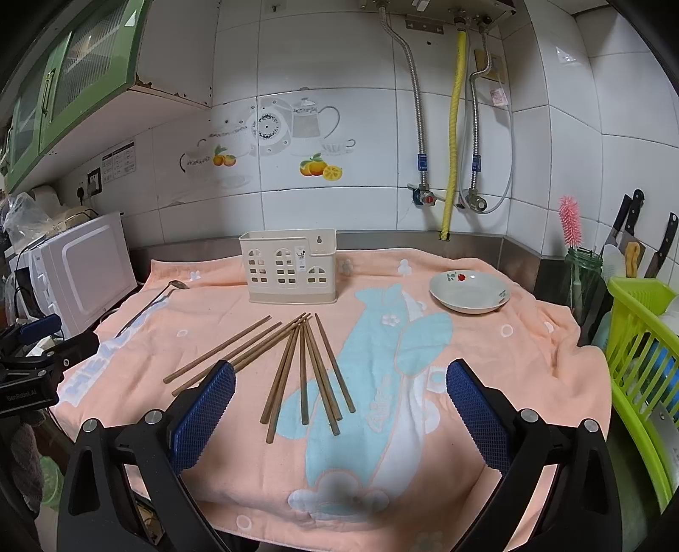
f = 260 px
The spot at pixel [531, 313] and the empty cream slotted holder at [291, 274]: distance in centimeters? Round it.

48 cm

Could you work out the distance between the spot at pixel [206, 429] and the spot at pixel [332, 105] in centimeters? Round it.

64 cm

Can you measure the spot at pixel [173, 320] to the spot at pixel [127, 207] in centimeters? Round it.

47 cm

